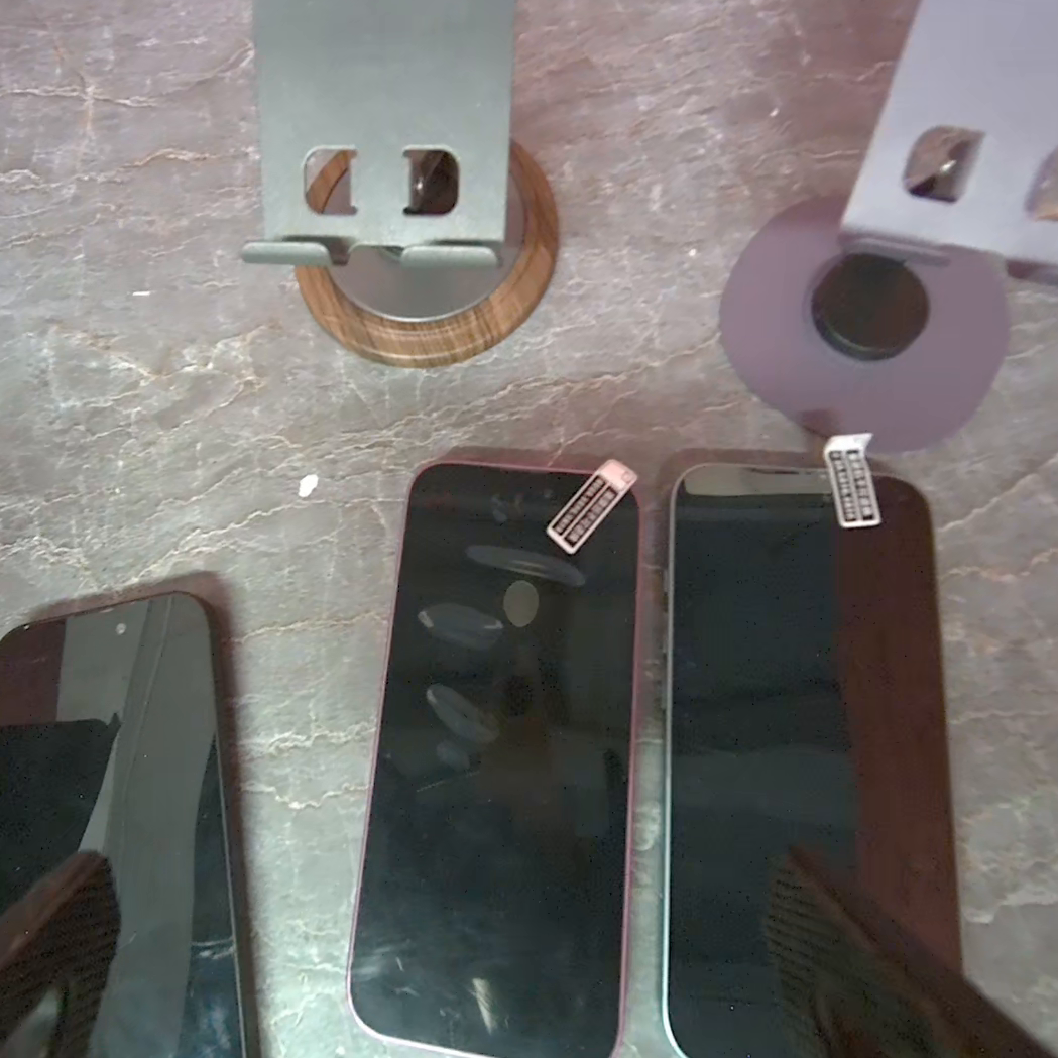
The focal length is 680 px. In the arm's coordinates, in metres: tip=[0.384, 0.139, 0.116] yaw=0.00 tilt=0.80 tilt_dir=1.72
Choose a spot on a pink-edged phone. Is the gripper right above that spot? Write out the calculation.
Pink-edged phone: pixel (502, 756)
Where the gripper would land: (476, 824)
Error right in the image ≈ 0.008 m
Error up in the image ≈ 0.016 m
Image right, in the arm's axes = (cos(yaw), sin(yaw)) = (cos(0.00), sin(0.00)) = (1.000, 0.000)
Image up, in the arm's axes = (-sin(yaw), cos(yaw)) = (0.000, 1.000)
Move = error right × image right + error up × image up = 0.008 × (1.000, 0.000) + 0.016 × (0.000, 1.000) = (0.008, 0.016) m
New position = tip + move = (0.384, 0.139) + (0.008, 0.016) = (0.392, 0.155) m
Distance to move = √(0.008² + 0.016²) = 0.018 m
Lined up (within 0.02 m)? 0.018 < 0.02, so yes
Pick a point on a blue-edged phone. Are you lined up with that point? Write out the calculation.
Blue-edged phone: pixel (795, 756)
Where the gripper would land: (476, 824)
Error right in the image ≈ 0.084 m
Error up in the image ≈ 0.016 m
Image right, in the arm's axes = (cos(yaw), sin(yaw)) = (cos(0.00), sin(0.00)) = (1.000, 0.000)
Image up, in the arm's axes = (-sin(yaw), cos(yaw)) = (0.000, 1.000)
Move = error right × image right + error up × image up = 0.084 × (1.000, 0.000) + 0.016 × (0.000, 1.000) = (0.084, 0.016) m
New position = tip + move = (0.384, 0.139) + (0.084, 0.016) = (0.468, 0.155) m
Distance to move = √(0.084² + 0.016²) = 0.086 m
Lined up (within 0.02 m)? 0.086 ≥ 0.02, so no
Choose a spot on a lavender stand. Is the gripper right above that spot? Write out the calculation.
Lavender stand: pixel (1027, 128)
Where the gripper would land: (476, 824)
Error right in the image ≈ 0.130 m
Error up in the image ≈ 0.138 m
Image right, in the arm's axes = (cos(yaw), sin(yaw)) = (cos(0.00), sin(0.00)) = (1.000, 0.000)
Image up, in the arm's axes = (-sin(yaw), cos(yaw)) = (0.000, 1.000)
Move = error right × image right + error up × image up = 0.130 × (1.000, 0.000) + 0.138 × (0.000, 1.000) = (0.130, 0.138) m
New position = tip + move = (0.384, 0.139) + (0.130, 0.138) = (0.514, 0.277) m
Distance to move = √(0.130² + 0.138²) = 0.190 m
Lined up (within 0.02 m)? 0.190 ≥ 0.02, so no
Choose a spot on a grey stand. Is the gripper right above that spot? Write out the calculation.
Grey stand: pixel (396, 182)
Where the gripper would land: (476, 824)
Error right in the image ≈ -0.013 m
Error up in the image ≈ 0.151 m
Image right, in the arm's axes = (cos(yaw), sin(yaw)) = (cos(0.00), sin(0.00)) = (1.000, 0.000)
Image up, in the arm's axes = (-sin(yaw), cos(yaw)) = (0.000, 1.000)
Move = error right × image right + error up × image up = -0.013 × (1.000, 0.000) + 0.151 × (0.000, 1.000) = (-0.013, 0.151) m
New position = tip + move = (0.384, 0.139) + (-0.013, 0.151) = (0.371, 0.290) m
Distance to move = √((-0.013)² + 0.151²) = 0.152 m
Lined up (within 0.02 m)? 0.152 ≥ 0.02, so no
